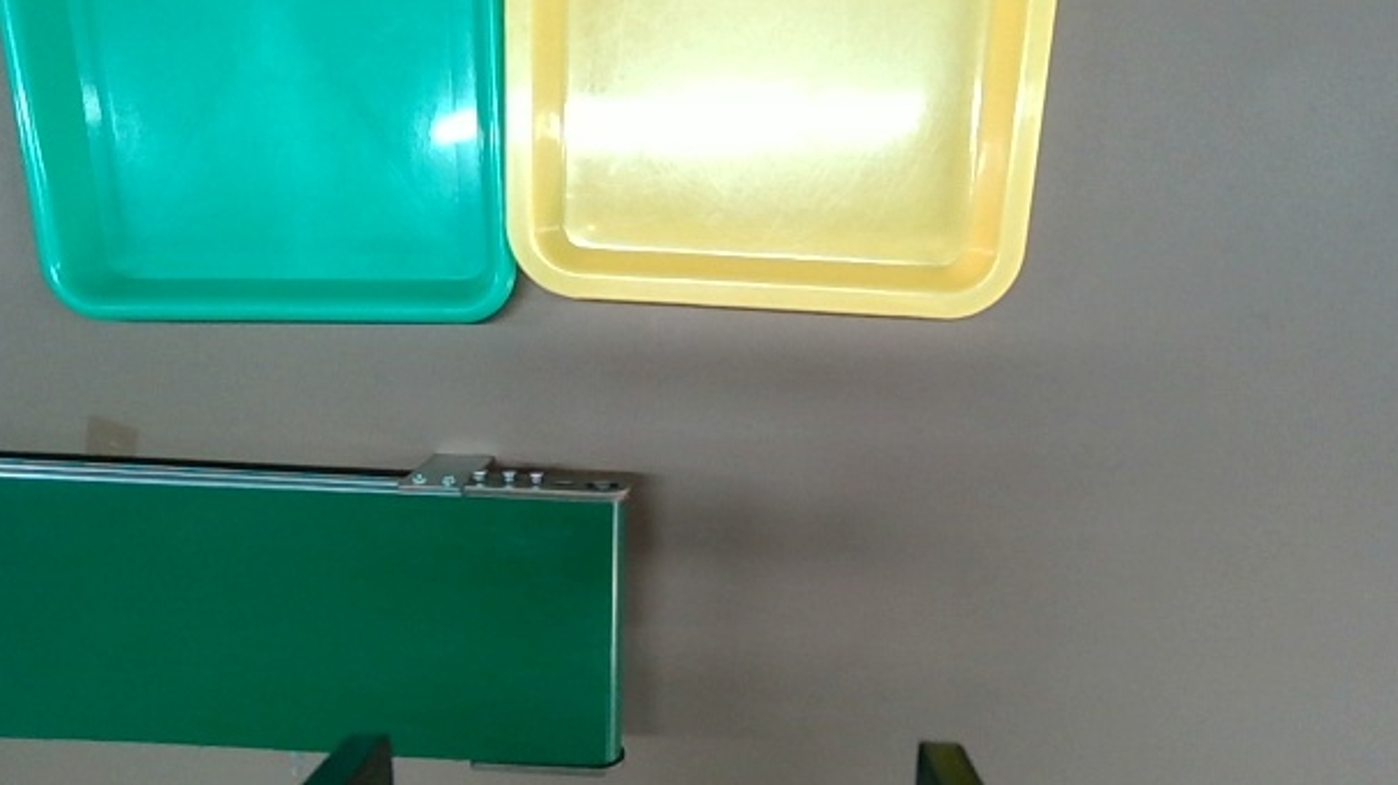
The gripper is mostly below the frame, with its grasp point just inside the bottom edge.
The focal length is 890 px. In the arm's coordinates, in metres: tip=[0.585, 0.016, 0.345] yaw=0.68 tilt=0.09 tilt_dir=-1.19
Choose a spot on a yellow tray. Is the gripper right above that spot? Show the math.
Yellow tray: pixel (775, 88)
Going straight down, the gripper lands at: (713, 420)
Error right in the image ≈ 0.034 m
Error up in the image ≈ 0.176 m
Image right, in the arm's axes = (cos(yaw), sin(yaw)) = (cos(0.68), sin(0.68)) = (0.778, 0.629)
Image up, in the arm's axes = (-sin(yaw), cos(yaw)) = (-0.629, 0.778)
Move = error right × image right + error up × image up = 0.034 × (0.778, 0.629) + 0.176 × (-0.629, 0.778) = (-0.084, 0.158) m
Target = tip + move = (0.585, 0.016) + (-0.084, 0.158) = (0.501, 0.174) m
Distance to move = √((-0.084)² + 0.158²) = 0.179 m
Lined up (within 0.02 m)? 0.179 ≥ 0.02, so no
